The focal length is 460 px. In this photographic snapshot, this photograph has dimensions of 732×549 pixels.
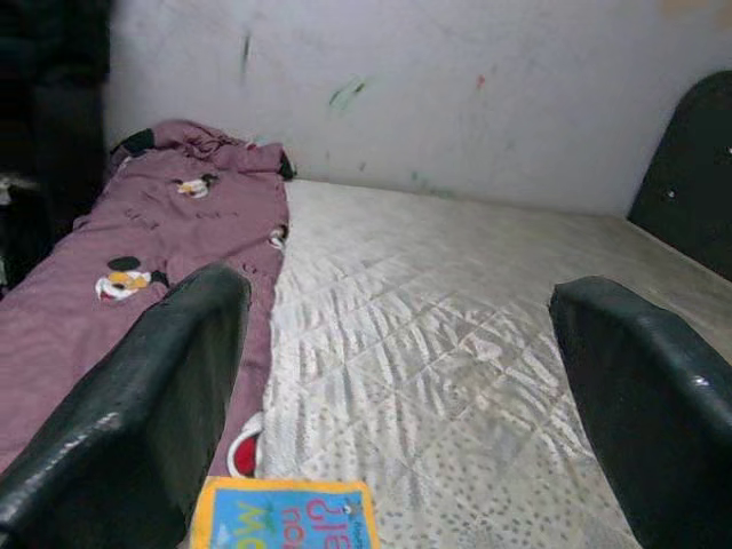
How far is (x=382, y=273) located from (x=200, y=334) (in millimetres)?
908

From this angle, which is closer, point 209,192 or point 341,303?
point 341,303

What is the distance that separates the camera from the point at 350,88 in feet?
4.492

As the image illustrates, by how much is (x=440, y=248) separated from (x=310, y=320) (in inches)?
18.53

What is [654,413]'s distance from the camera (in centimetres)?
6.9

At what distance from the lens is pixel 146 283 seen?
78.3cm

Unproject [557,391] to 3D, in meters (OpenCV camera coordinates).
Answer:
(0.309, 0.191, 0.743)

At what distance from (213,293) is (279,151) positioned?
132.2 centimetres

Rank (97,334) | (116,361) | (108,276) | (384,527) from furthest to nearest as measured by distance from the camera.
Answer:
(108,276) → (97,334) → (384,527) → (116,361)

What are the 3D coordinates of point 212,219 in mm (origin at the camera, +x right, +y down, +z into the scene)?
(-330, -115, 1011)

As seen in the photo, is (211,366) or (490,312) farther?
(490,312)

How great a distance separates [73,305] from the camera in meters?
0.706

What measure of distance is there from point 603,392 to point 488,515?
1.734ft

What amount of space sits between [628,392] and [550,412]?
2.279 ft

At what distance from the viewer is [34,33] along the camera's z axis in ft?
2.932

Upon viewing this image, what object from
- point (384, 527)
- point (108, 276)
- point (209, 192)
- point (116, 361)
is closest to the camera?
point (116, 361)

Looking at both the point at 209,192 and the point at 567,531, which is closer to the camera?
the point at 567,531

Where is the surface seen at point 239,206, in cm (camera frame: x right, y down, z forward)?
(-29.0, -15.3, 108.4)

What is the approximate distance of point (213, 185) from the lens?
1159mm

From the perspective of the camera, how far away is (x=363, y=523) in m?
0.493

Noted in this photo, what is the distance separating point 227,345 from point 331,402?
574mm

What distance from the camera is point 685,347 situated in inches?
2.68

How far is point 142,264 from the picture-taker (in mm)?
830
